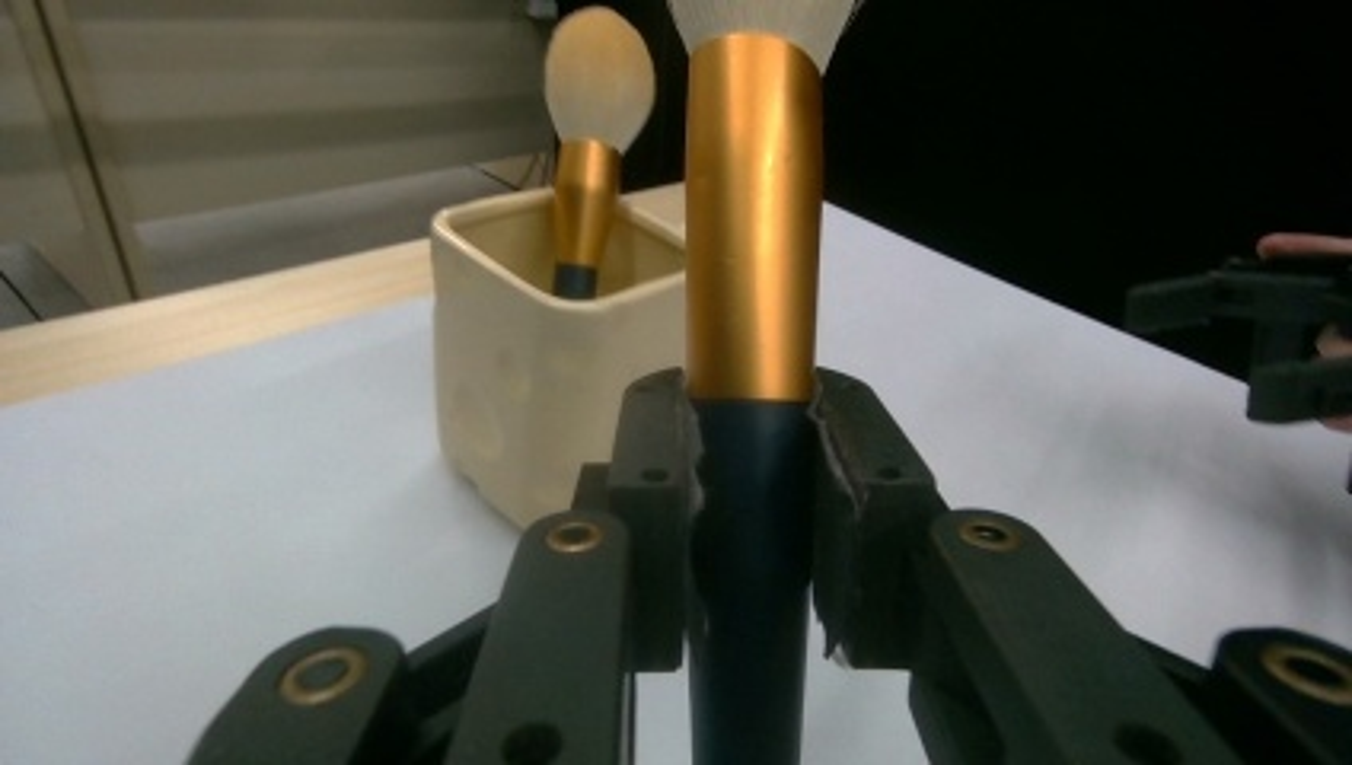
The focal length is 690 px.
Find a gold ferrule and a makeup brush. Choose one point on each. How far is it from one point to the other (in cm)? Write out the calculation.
Gold ferrule: at (754, 119), depth ≈ 7.5 cm
Makeup brush: at (597, 65), depth ≈ 24.6 cm
Offset across the image ≈ 9.2 cm
Depth offset = 24.6 - 7.5 = 17.1 cm
Straight-line distance = √(offset across the image² + depth offset²) = √(9.2² + 17.1²) = 19.4 cm
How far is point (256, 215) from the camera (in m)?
1.655
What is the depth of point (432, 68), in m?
1.470
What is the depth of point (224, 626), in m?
0.218
